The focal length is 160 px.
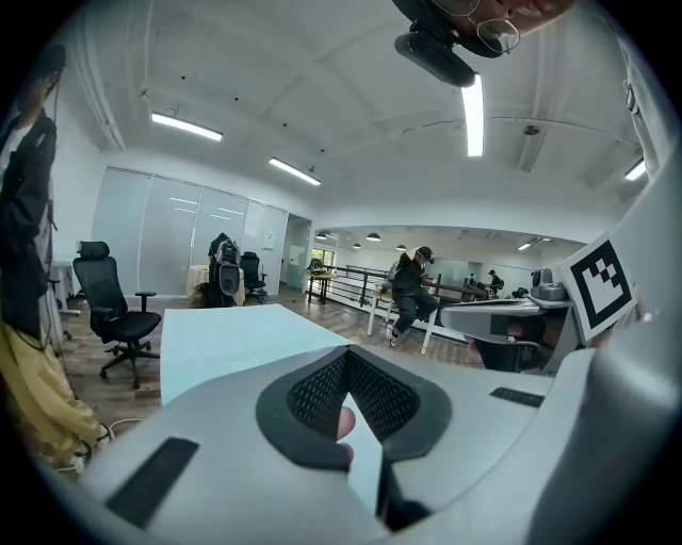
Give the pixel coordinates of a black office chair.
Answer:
[111, 310]

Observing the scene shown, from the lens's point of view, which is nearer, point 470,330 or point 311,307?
point 470,330

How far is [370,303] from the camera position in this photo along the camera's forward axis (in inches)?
156.58

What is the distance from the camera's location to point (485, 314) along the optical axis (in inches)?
4.51

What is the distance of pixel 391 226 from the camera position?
11.235ft

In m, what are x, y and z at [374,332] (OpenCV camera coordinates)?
(0.556, 1.079, 2.616)

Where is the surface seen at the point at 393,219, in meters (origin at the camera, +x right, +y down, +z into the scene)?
(1.132, -1.100, 3.345)

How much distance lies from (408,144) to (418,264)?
2.365 meters

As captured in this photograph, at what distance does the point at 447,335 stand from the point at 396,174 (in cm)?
358.9

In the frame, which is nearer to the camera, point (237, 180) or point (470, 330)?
point (470, 330)

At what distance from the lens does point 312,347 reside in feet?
2.265

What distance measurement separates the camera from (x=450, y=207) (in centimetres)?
263.6

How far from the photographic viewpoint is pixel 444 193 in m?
2.689

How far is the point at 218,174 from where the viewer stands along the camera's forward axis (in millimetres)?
2482

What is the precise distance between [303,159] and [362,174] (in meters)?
1.553

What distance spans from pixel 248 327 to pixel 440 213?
3.436 metres

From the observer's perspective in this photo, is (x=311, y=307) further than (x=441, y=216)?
Yes

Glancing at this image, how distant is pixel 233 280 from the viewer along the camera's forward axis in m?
1.950
